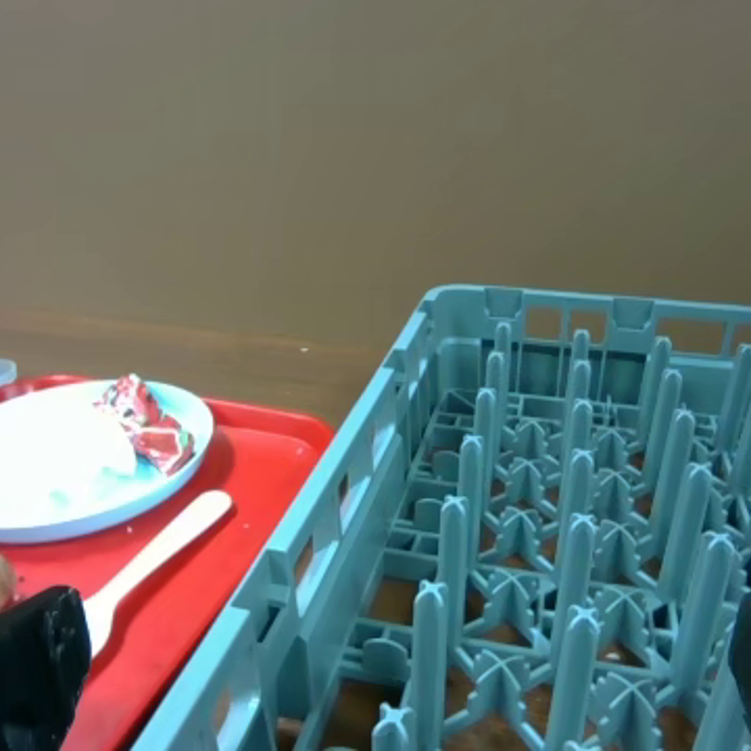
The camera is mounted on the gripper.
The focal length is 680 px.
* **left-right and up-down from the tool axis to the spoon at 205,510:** Left 0.13 m, down 0.17 m.
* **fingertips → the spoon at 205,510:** 0.34 m.
